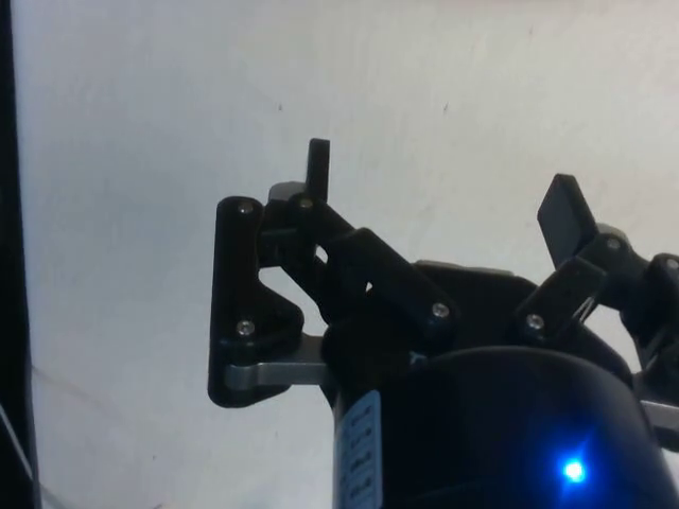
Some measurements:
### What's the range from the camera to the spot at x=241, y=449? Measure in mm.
663 mm

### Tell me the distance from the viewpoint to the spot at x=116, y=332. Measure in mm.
574 mm

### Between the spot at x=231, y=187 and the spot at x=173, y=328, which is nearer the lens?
the spot at x=231, y=187

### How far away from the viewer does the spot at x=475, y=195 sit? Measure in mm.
493 mm

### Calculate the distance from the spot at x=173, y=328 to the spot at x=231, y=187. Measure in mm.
155 mm

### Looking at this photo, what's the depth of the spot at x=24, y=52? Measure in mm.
435 mm

